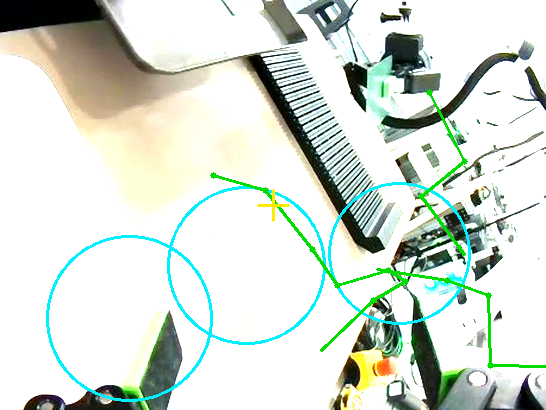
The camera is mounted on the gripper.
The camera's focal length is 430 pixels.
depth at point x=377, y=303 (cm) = 100.5
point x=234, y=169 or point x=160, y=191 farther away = point x=234, y=169
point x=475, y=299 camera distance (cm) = 94.1
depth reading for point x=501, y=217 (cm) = 232.4
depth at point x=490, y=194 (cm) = 250.1
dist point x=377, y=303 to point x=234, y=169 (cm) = 58.3
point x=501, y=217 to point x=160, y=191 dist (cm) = 236.8
